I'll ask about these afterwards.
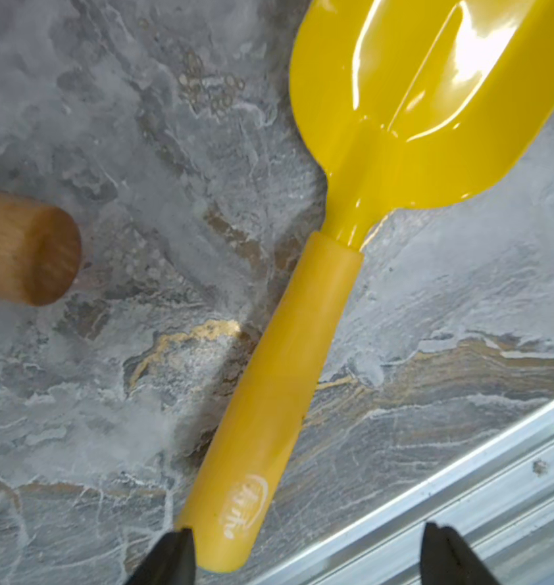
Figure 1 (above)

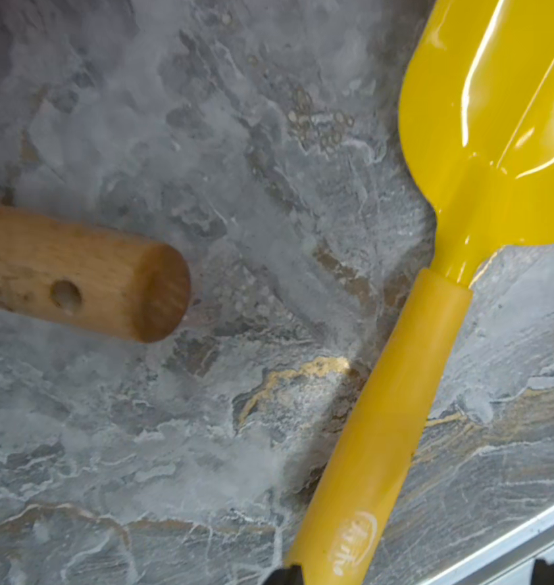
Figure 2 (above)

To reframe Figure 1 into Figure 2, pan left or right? Left
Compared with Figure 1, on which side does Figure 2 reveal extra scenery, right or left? Left
